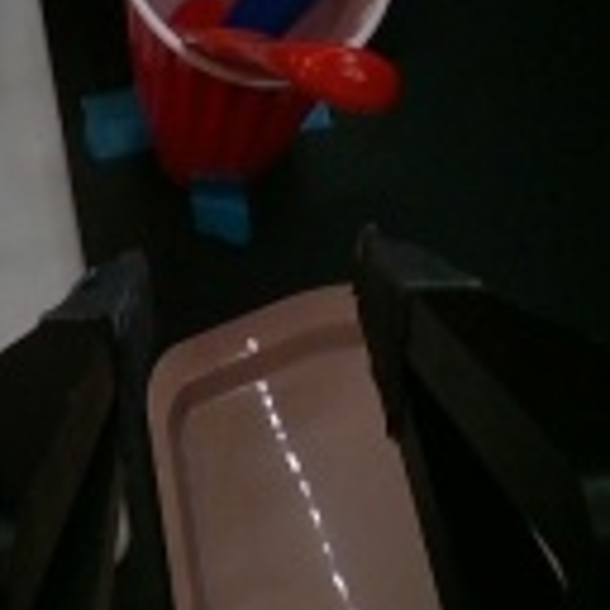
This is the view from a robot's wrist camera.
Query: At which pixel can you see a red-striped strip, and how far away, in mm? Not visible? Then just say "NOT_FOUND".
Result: NOT_FOUND
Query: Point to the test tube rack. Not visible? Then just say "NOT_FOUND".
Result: NOT_FOUND
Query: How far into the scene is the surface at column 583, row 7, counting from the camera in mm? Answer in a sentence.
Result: The camera sees the surface at column 583, row 7 at a depth of 386 mm.
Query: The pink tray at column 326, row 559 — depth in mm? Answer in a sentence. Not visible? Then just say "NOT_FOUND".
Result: The pink tray at column 326, row 559 sits 286 mm from the camera.
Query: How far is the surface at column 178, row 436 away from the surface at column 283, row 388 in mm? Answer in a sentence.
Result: The 3D distance between the surface at column 178, row 436 and the surface at column 283, row 388 comes to 43 mm.
